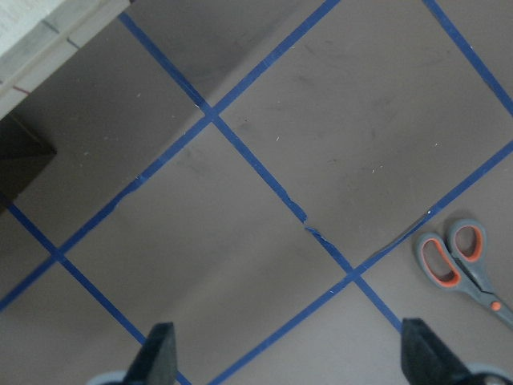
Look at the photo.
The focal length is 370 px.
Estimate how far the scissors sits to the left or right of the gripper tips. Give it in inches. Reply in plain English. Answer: Maybe 8.5 inches right.
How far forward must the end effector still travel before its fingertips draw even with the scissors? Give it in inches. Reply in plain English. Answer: Still 9.7 inches.
